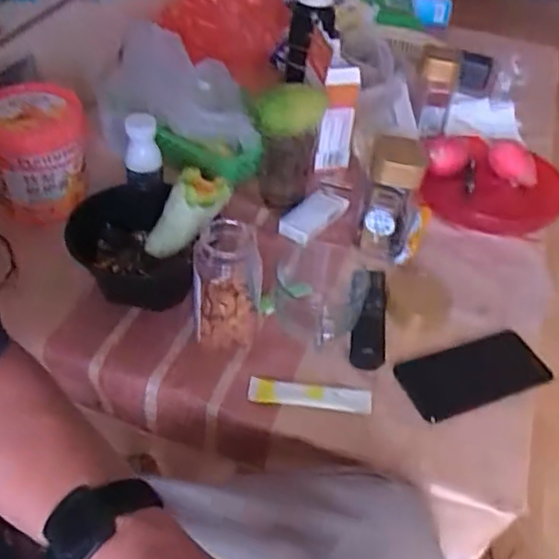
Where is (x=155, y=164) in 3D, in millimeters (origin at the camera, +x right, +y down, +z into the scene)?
(-163, -152, 790)

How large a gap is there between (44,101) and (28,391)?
497 millimetres

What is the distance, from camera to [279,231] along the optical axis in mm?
783

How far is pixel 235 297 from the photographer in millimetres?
626

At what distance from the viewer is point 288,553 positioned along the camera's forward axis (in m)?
0.443

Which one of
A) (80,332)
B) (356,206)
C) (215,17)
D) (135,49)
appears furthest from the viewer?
(215,17)

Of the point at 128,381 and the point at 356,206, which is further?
the point at 356,206

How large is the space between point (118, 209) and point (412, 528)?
46.0 cm

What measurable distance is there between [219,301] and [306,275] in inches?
5.14

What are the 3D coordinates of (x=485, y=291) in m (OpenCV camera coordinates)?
(0.256, 0.015, 0.743)

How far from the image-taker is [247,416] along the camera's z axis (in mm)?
592

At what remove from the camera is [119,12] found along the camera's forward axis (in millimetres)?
1106

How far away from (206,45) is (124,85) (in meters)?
0.271

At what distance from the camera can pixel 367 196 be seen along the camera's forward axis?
0.739 m

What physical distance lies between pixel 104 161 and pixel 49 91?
130mm

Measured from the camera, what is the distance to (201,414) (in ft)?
2.026

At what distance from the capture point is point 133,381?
2.021 feet

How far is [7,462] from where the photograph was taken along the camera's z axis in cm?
35.1

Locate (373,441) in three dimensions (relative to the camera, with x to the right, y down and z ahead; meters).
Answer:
(0.090, 0.155, 0.573)

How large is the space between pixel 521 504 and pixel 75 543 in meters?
0.412

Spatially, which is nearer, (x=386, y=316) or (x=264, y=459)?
(x=264, y=459)

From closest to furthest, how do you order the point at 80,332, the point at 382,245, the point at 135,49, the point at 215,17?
the point at 80,332
the point at 382,245
the point at 135,49
the point at 215,17

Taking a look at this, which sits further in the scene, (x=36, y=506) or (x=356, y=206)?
(x=356, y=206)
